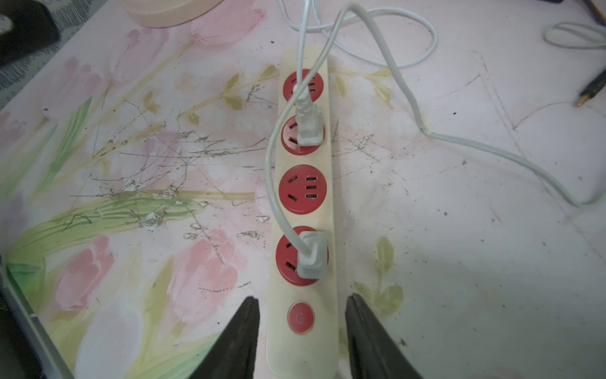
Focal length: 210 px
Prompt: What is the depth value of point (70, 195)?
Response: 24.2 cm

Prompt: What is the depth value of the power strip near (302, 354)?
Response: 13.1 cm

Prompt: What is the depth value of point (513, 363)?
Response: 13.3 cm

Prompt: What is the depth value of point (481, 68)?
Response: 19.9 cm

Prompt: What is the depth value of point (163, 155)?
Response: 23.6 cm

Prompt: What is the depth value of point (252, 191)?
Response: 20.2 cm

